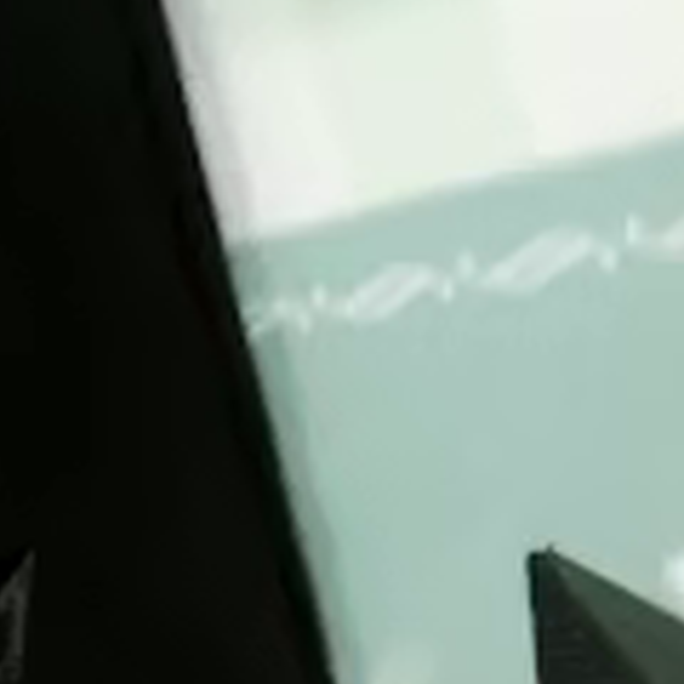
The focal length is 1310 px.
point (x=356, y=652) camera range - 33 centimeters
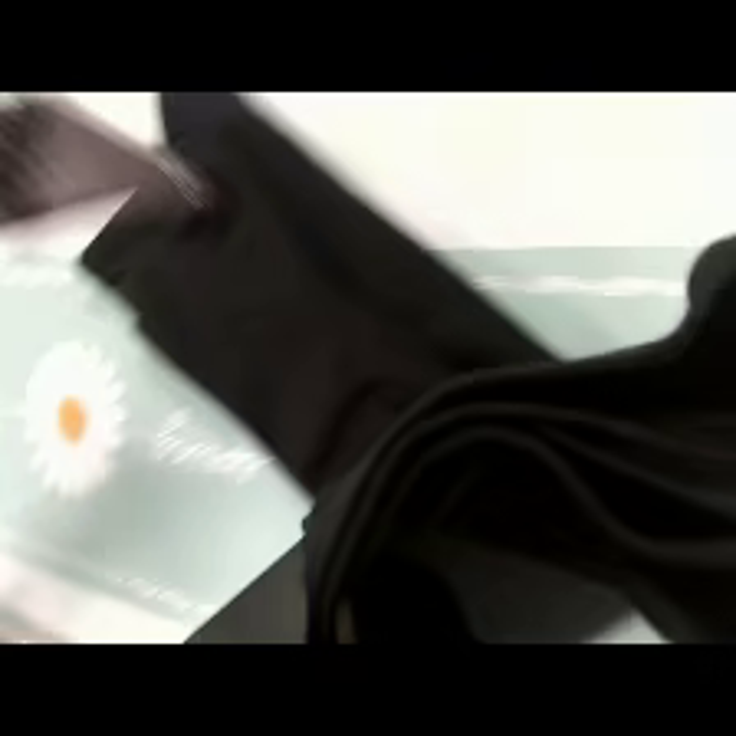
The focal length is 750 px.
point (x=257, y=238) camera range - 48 centimeters
